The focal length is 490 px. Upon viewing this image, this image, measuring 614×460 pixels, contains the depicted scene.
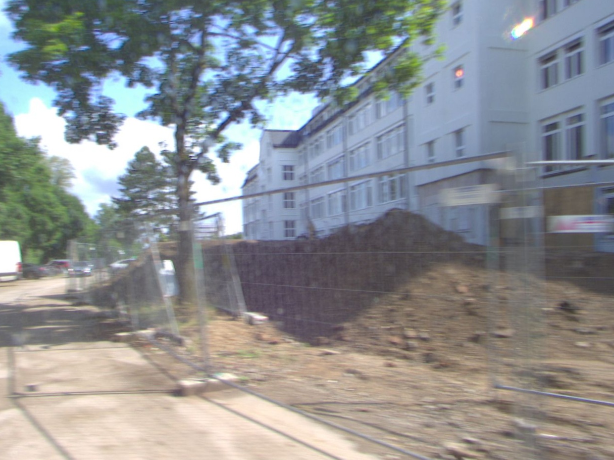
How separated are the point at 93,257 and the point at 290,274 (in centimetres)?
476

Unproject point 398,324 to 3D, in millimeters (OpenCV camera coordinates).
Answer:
(1434, 1435, 7716)

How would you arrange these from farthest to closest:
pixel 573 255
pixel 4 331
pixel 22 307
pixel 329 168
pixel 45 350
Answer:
pixel 329 168 → pixel 22 307 → pixel 573 255 → pixel 4 331 → pixel 45 350

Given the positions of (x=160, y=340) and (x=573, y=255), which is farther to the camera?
(x=573, y=255)

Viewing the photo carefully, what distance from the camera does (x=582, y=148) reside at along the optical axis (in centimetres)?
2759

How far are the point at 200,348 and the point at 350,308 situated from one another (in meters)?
2.63

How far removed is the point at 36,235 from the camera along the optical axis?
5173 centimetres

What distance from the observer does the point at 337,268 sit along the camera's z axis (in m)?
9.56

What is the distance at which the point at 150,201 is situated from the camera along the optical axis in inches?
2663

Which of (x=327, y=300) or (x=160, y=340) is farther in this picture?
(x=327, y=300)

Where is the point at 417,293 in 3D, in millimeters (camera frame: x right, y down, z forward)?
(1840, 1034, 8315)

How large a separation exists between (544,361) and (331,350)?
9.14 ft

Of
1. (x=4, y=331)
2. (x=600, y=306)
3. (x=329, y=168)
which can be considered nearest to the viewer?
(x=600, y=306)

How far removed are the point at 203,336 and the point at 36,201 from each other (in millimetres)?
51320

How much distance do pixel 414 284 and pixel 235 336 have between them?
319cm

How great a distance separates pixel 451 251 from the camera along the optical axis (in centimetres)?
962

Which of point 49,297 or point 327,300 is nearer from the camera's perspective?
point 327,300

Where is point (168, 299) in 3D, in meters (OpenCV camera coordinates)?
(-3.23, 1.55, 11.00)

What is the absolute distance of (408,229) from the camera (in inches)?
395

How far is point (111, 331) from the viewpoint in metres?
9.00

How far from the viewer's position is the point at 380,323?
7.80 meters

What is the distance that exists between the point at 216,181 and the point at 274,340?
7.33 m

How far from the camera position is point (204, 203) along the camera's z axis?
478 cm
